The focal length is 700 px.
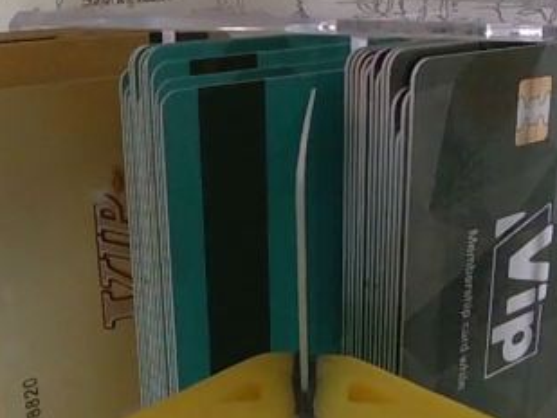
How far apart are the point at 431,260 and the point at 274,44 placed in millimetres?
42

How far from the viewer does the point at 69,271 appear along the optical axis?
13.4 centimetres

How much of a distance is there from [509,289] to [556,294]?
0.53 inches

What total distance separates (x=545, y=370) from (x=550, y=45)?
0.060 metres

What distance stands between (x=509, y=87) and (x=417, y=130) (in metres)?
0.018

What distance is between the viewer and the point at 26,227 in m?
0.128

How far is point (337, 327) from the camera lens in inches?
4.62

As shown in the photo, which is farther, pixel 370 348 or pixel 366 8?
pixel 366 8

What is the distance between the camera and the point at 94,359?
142mm

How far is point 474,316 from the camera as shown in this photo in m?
0.116

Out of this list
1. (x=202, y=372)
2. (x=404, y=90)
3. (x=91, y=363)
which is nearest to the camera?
(x=404, y=90)

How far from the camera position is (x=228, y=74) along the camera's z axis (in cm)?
10.9

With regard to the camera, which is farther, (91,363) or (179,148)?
(91,363)

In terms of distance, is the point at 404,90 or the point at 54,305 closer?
the point at 404,90

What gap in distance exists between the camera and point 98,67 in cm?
12.4

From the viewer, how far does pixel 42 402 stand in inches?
5.49

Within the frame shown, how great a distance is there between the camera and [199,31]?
0.382 feet

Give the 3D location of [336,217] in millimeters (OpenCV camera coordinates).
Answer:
(9, 1, 113)

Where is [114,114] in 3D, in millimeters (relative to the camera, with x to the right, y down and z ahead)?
(-30, -17, 128)

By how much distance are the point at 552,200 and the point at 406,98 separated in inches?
1.46

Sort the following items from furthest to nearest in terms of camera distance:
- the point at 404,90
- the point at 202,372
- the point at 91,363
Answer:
the point at 91,363
the point at 202,372
the point at 404,90

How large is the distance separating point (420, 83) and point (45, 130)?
6.7cm

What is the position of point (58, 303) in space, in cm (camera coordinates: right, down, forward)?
(-4.1, 1.7, 13.5)
